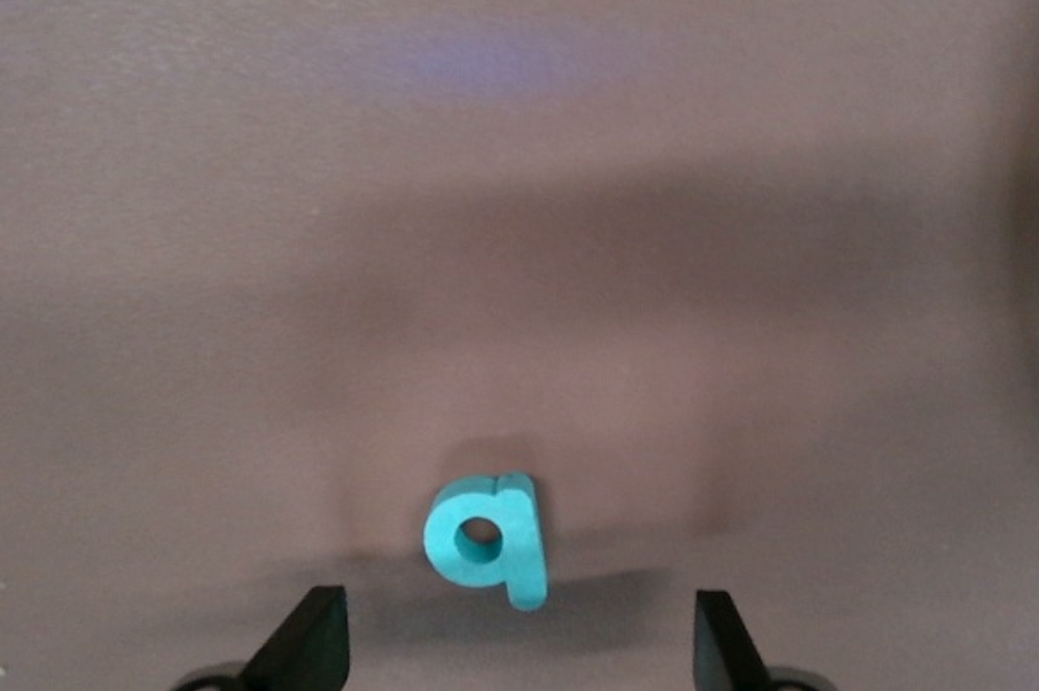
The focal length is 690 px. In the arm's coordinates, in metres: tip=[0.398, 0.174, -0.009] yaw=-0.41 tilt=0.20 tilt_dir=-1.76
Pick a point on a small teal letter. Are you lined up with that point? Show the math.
Small teal letter: at (509, 560)
Going straight down, the gripper lands at: (526, 613)
Offset right in the image ≈ -0.002 m
Offset up in the image ≈ 0.021 m
Image right, in the arm's axes = (cos(yaw), sin(yaw)) = (cos(-0.41), sin(-0.41)) = (0.917, -0.399)
Image up, in the arm's axes = (-sin(yaw), cos(yaw)) = (0.399, 0.917)
Move = offset right × image right + offset up × image up = -0.002 × (0.917, -0.399) + 0.021 × (0.399, 0.917) = (0.007, 0.020) m
Goal = tip + move = (0.398, 0.174) + (0.007, 0.020) = (0.405, 0.194) m
Distance to move = √(0.007² + 0.020²) = 0.021 m
Lined up (within 0.02 m)? 0.021 ≥ 0.02, so no
